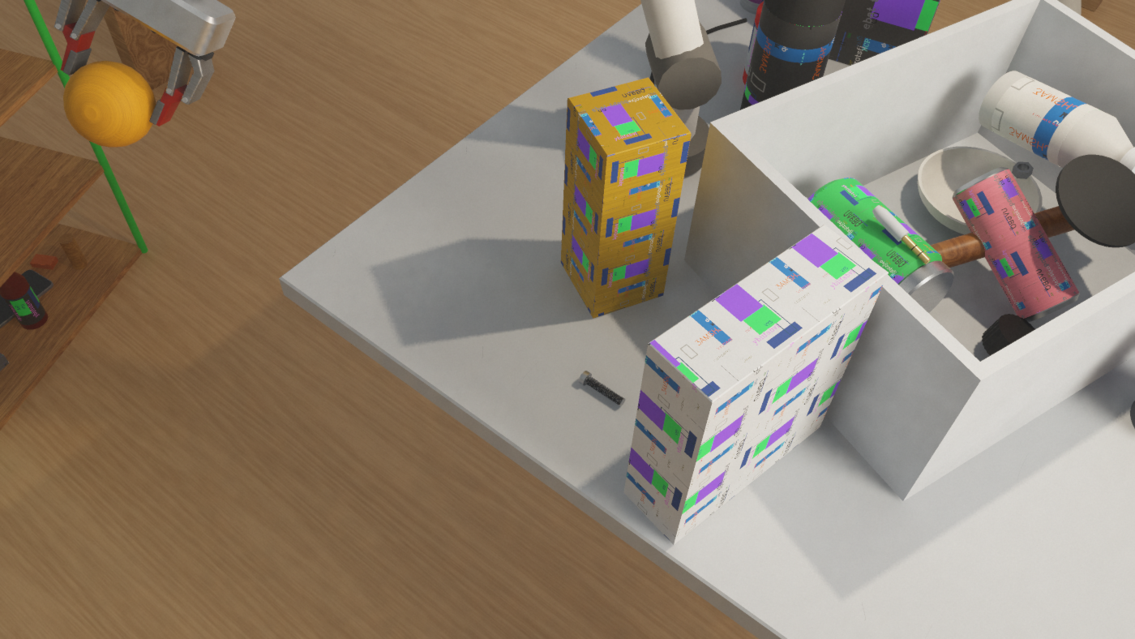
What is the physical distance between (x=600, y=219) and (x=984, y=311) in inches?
15.23

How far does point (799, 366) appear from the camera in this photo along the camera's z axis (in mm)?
662

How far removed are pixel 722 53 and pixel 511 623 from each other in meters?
0.980

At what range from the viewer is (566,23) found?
2.649m

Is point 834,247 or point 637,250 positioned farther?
point 637,250

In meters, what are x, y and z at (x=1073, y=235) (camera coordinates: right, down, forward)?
(0.506, -0.084, 0.963)

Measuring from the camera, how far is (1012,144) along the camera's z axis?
3.357 ft

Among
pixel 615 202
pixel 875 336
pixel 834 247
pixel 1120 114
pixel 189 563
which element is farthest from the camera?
pixel 189 563

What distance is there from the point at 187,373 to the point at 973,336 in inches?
59.33

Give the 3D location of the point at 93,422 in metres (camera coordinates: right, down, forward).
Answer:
(-0.892, 0.193, 1.814)

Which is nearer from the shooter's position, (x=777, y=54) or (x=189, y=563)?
(x=777, y=54)

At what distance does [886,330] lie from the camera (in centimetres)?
70.7

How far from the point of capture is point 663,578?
165.8 cm

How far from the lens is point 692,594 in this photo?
5.386ft

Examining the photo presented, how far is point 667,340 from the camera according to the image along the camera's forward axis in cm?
61.6

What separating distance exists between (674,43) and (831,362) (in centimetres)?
34.7

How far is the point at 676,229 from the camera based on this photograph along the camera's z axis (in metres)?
0.954
